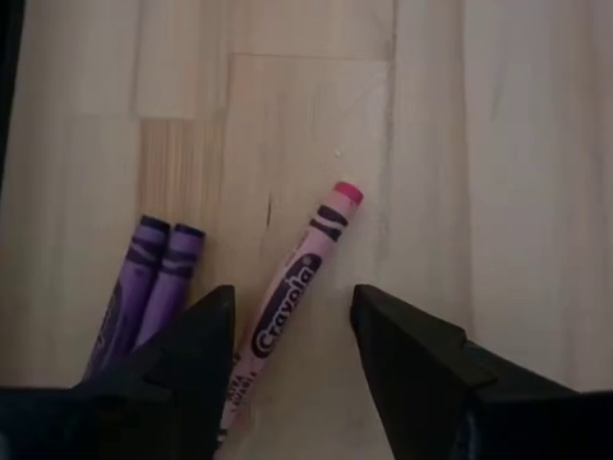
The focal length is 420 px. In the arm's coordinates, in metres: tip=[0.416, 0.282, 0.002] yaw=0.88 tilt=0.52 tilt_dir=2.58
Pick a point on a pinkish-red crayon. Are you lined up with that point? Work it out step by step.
Pinkish-red crayon: pixel (295, 288)
Spot straight below the gripper: (304, 306)
Offset right in the image ≈ -0.002 m
Offset up in the image ≈ 0.004 m
Image right, in the arm's axes = (cos(yaw), sin(yaw)) = (cos(0.88), sin(0.88)) = (0.637, 0.771)
Image up, in the arm's axes = (-sin(yaw), cos(yaw)) = (-0.771, 0.637)
Move = offset right × image right + offset up × image up = -0.002 × (0.637, 0.771) + 0.004 × (-0.771, 0.637) = (-0.004, 0.001) m
New position = tip + move = (0.416, 0.282) + (-0.004, 0.001) = (0.412, 0.283) m
Length of the move = √((-0.004)² + 0.001²) = 0.004 m
Lined up (within 0.02 m)? 0.004 < 0.02, so yes
